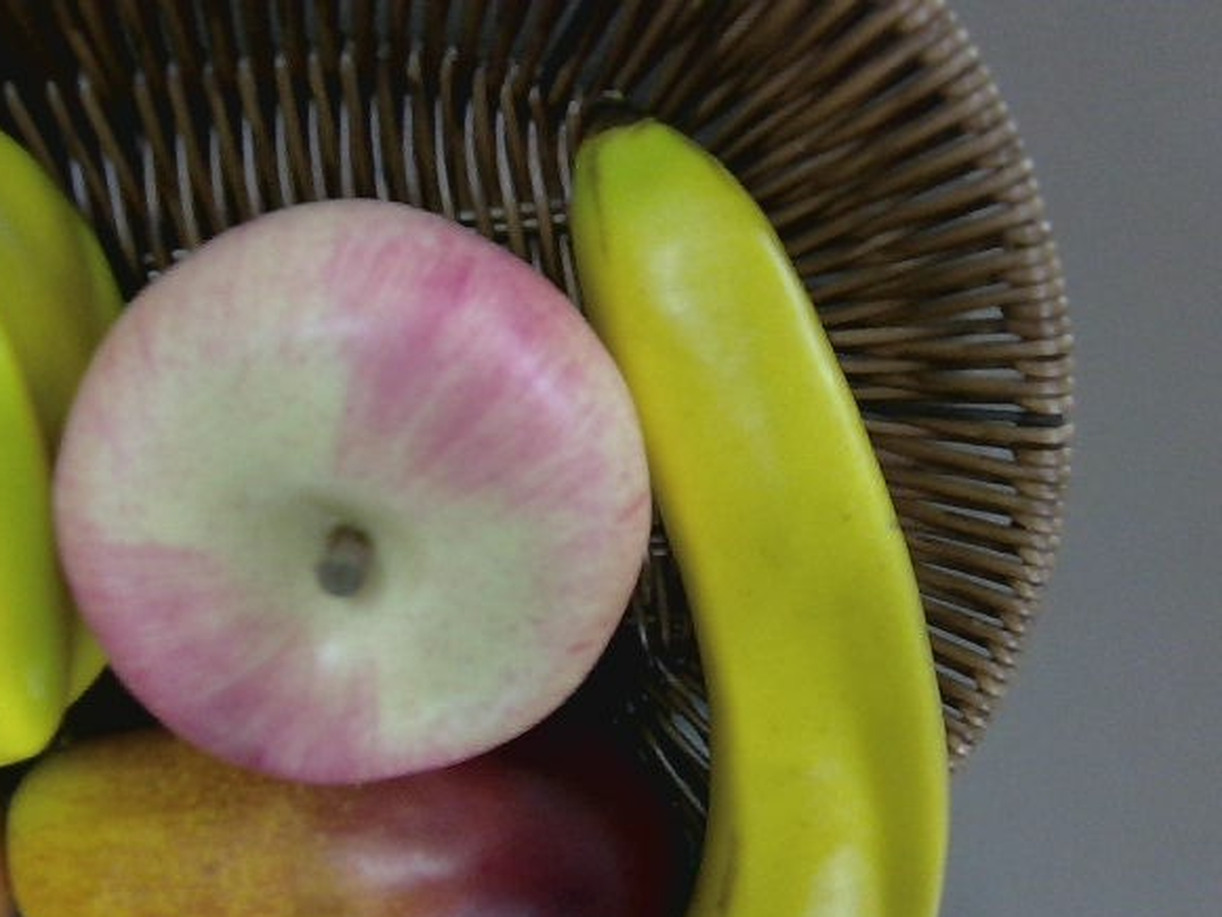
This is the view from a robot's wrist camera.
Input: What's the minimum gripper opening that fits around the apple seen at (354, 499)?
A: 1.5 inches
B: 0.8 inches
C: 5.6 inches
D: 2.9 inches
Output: D: 2.9 inches
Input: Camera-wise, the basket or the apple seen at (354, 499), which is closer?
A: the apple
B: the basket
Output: A: the apple
